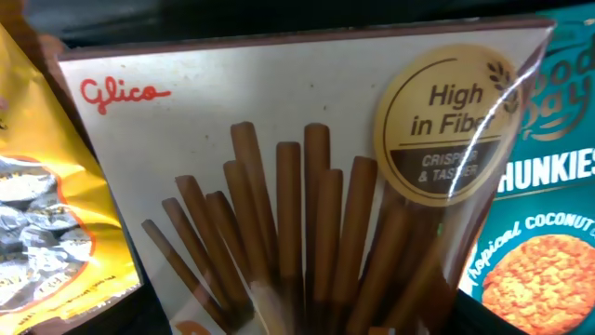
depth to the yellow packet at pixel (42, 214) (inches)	5.7
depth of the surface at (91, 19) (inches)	5.6
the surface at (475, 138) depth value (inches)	2.0
